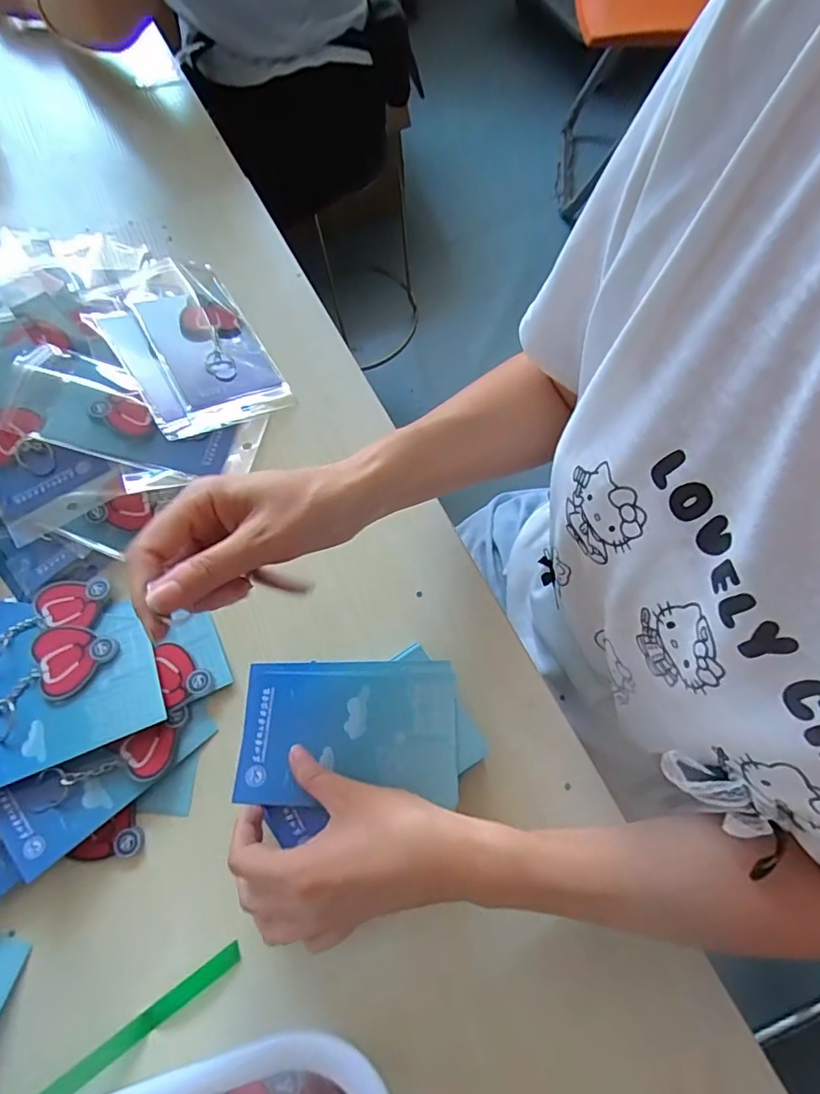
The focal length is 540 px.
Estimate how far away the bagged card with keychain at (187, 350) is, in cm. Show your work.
Endpoints: (143, 263), (252, 419)
Actual size ~ 16.9 cm
Apparent size = sqrt((252 - 143)**2 + (419 - 263)**2) = 190 px
Depth = focal length * actual size / apparent size = 540 * 16.9 / 190 = 48.0 cm
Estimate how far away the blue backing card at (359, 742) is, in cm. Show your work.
Endpoints: (241, 740), (457, 741)
Actual size ~ 13.7 cm
Apparent size = sqrt((457 - 241)**2 + (741 - 740)**2) = 216 px
Depth = focal length * actual size / apparent size = 540 * 13.7 / 216 = 34.2 cm
